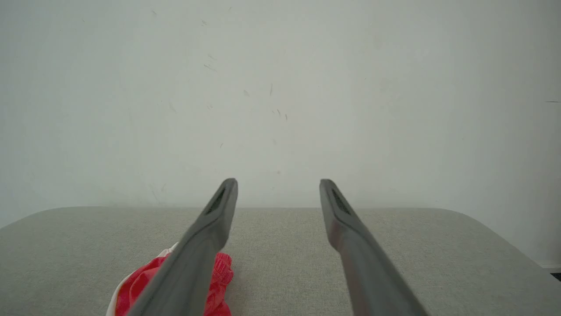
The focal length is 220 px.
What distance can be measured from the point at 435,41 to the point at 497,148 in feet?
1.003

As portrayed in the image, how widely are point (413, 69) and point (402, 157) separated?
0.675ft

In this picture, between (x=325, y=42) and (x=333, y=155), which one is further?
(x=333, y=155)

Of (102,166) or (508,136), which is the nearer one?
(508,136)

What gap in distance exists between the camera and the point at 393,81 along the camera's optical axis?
1.557ft

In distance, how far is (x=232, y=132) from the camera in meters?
0.549

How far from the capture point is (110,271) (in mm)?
307

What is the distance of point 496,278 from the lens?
27.6cm

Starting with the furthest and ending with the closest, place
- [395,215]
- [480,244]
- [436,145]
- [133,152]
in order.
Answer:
[133,152]
[436,145]
[395,215]
[480,244]

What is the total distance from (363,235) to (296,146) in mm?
481

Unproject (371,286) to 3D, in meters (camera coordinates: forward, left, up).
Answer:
(0.055, -0.024, -0.034)

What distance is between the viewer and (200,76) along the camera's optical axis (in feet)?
1.656

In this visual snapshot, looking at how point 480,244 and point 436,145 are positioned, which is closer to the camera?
point 480,244

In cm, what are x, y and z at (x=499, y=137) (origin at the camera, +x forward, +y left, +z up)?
(49.5, -52.9, 4.5)

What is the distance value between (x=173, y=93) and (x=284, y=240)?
0.431 m

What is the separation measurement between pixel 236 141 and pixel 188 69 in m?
0.202

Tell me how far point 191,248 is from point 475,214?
0.760m

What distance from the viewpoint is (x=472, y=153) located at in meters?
0.513

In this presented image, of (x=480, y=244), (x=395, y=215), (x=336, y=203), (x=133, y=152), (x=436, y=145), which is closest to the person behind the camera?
(x=336, y=203)

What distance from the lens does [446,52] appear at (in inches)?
17.56

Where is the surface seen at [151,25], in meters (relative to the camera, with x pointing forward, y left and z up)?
(0.476, 0.288, 0.295)

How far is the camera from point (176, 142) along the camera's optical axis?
57.4cm

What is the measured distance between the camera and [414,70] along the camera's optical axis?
46.4 centimetres
